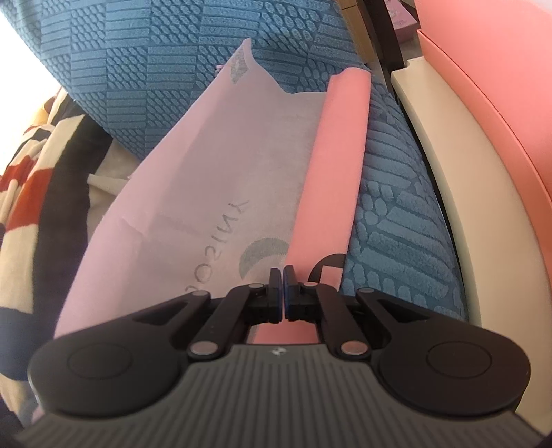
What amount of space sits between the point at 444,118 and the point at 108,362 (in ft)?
0.80

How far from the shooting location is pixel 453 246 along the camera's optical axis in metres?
0.14

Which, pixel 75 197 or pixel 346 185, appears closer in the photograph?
pixel 346 185

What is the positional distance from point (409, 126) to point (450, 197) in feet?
0.32

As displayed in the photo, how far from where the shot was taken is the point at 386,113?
0.646 feet

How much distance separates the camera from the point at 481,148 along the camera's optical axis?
5.55 inches

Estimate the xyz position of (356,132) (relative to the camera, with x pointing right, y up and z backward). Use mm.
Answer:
(57, 61, -175)

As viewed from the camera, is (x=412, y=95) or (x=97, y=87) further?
(x=97, y=87)

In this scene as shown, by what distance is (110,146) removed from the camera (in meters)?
0.33

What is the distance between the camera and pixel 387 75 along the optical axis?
226 mm

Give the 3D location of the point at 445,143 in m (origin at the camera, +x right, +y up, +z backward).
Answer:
(0.125, 0.054, -0.158)

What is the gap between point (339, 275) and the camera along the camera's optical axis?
0.14m

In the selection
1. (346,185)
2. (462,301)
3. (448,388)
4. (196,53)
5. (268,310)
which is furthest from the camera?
(196,53)

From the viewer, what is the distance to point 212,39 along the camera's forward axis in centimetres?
22.1

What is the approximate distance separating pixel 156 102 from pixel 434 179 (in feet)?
1.06

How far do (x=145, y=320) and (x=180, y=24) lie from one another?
281 millimetres

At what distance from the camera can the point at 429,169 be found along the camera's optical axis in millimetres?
176
